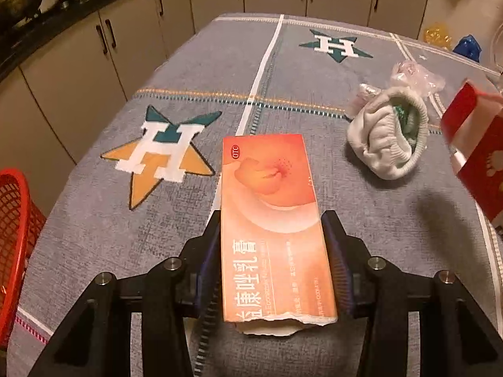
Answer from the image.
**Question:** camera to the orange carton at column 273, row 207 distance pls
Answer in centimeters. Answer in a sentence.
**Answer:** The camera sees the orange carton at column 273, row 207 at a depth of 11.0 centimeters.

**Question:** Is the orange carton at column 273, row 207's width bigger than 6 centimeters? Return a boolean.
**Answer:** false

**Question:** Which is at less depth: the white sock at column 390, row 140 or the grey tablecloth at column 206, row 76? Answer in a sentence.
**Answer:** In the comparison between the white sock at column 390, row 140 and the grey tablecloth at column 206, row 76, the closer to the camera is the white sock.

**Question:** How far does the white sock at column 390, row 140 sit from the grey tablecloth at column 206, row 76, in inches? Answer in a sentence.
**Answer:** The actual distance between the grey tablecloth at column 206, row 76 and the white sock at column 390, row 140 is close to 7.8 inches.

